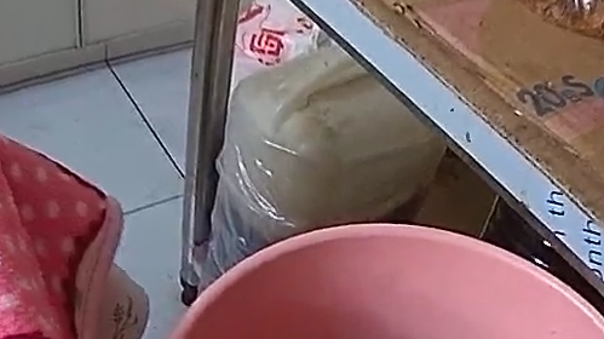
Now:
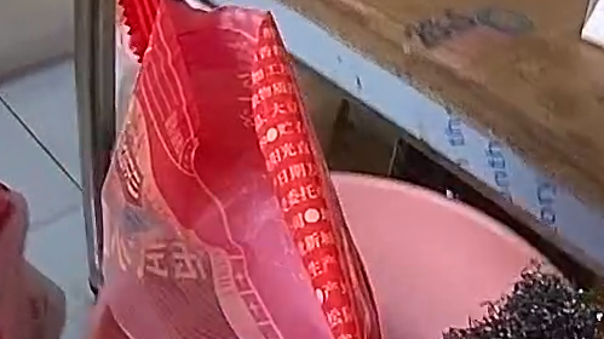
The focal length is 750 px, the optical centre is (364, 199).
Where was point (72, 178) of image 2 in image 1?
[177, 167]
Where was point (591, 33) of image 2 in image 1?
out of view
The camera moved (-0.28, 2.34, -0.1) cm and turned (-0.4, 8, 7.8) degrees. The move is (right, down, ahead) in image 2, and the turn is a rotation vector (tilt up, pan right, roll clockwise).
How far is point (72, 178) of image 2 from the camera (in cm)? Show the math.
Match in image 1: (177, 167)
Lens distortion: too large to triangulate
Depth ≈ 98.1 cm
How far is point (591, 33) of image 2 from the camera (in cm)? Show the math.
Match in image 1: out of view, so can't triangulate
Depth ≈ 38.7 cm
